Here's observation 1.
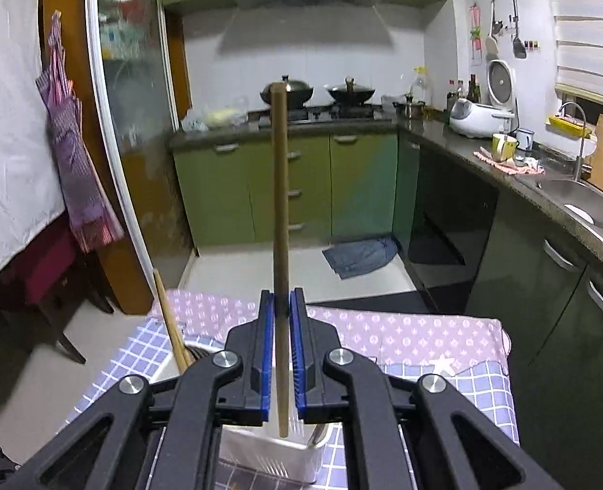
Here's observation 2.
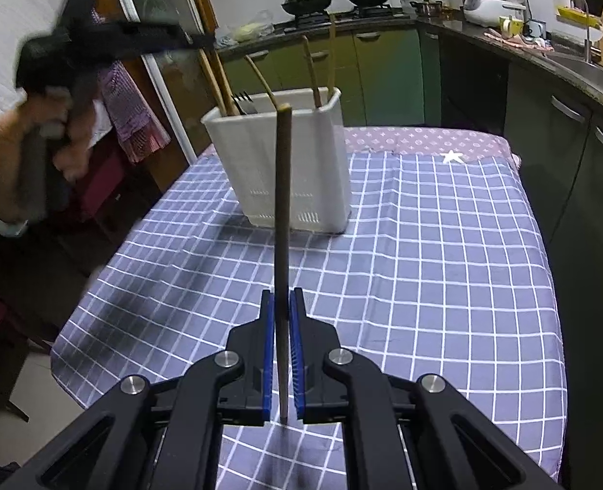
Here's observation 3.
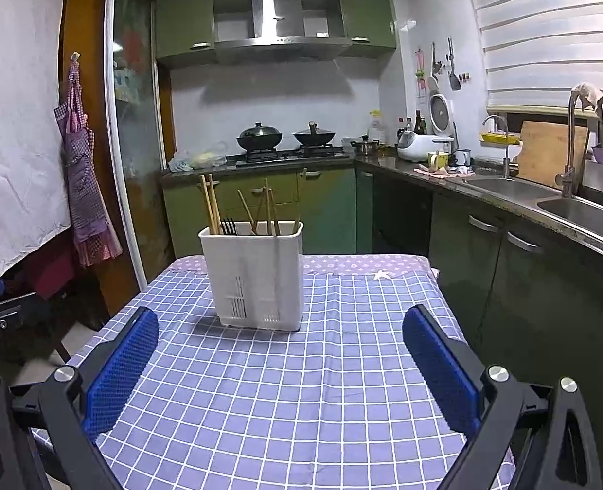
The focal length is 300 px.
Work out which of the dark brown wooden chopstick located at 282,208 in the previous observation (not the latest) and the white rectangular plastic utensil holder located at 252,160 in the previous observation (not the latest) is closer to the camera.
Going with the dark brown wooden chopstick.

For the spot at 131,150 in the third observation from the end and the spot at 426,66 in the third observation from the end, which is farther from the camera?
That would be the spot at 426,66 in the third observation from the end.

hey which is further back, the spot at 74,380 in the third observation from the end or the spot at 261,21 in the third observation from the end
The spot at 261,21 in the third observation from the end.

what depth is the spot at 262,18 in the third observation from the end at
1.58 m or so.

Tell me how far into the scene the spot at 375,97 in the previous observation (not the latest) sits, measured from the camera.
Roughly 1.65 m.

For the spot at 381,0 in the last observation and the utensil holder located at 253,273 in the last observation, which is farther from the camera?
I think the spot at 381,0 in the last observation.

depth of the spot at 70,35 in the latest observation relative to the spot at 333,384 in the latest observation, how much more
0.53 m farther.

